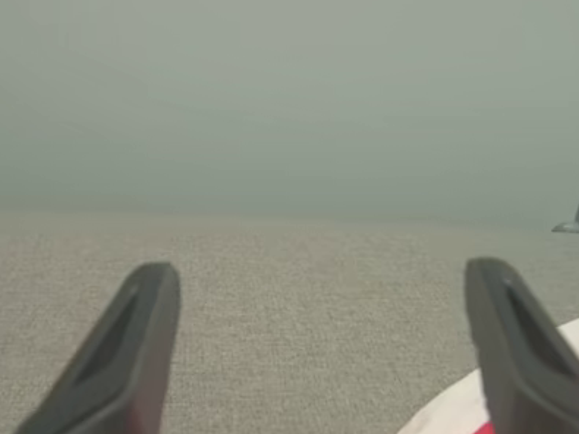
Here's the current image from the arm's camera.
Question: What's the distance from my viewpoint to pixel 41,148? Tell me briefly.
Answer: The scene depth at pixel 41,148 is 74.4 centimetres.

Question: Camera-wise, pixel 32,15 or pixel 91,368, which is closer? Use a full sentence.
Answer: For pixel 32,15 versus pixel 91,368, closer to the camera is pixel 91,368.

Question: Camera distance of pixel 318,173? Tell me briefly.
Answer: The z-distance from the camera to pixel 318,173 is 79.0 centimetres.

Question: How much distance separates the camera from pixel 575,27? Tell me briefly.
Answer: The camera sees pixel 575,27 at a depth of 74.7 centimetres.

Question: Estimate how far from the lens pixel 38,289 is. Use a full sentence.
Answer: In this image, the depth of pixel 38,289 is roughly 36.6 centimetres.

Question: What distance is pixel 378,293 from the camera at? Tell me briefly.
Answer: The distance between the lens and pixel 378,293 is 39.5 centimetres.

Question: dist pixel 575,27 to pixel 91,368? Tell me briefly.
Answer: The straight-line distance between pixel 575,27 and pixel 91,368 is 77.1 centimetres.

